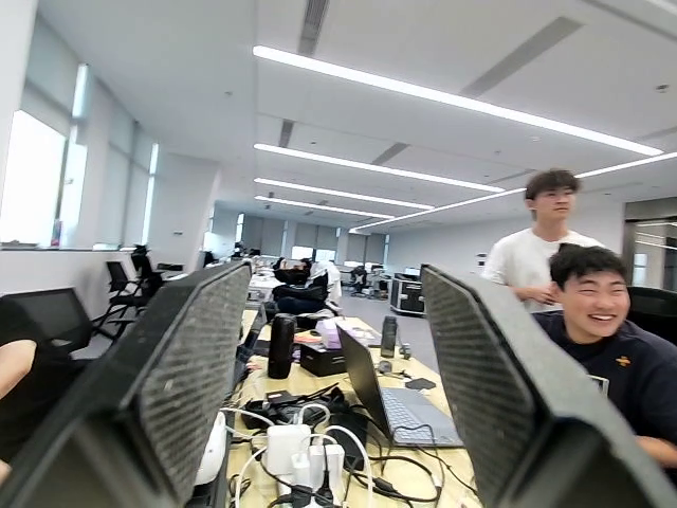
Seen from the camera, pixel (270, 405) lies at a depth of 857 millimetres.
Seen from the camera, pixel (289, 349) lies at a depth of 1150 millimetres.
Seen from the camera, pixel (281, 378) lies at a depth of 1127 millimetres.
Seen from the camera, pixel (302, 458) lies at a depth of 567 millimetres.
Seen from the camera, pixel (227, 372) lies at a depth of 83 millimetres.
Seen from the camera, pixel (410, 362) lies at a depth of 1503 millimetres.
